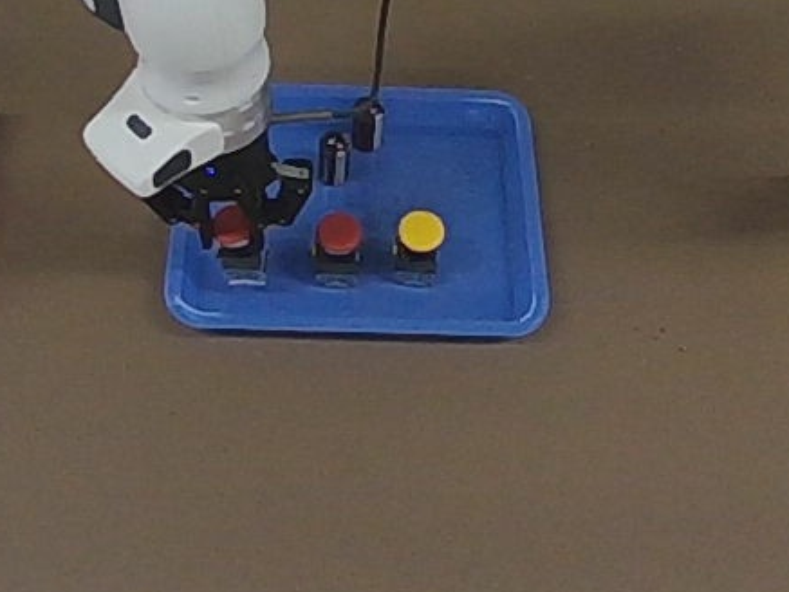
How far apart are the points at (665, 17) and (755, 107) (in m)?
0.138
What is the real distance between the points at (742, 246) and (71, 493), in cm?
63.1
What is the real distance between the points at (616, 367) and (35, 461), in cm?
49.2
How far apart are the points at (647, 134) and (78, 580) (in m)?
0.664
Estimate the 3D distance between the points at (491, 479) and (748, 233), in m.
0.345
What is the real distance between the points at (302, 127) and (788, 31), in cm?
52.8
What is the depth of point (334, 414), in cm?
92.2
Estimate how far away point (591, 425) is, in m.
0.922
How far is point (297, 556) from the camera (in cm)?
85.6
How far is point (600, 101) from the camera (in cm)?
111.7
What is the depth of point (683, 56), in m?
1.145
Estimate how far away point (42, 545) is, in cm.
85.7
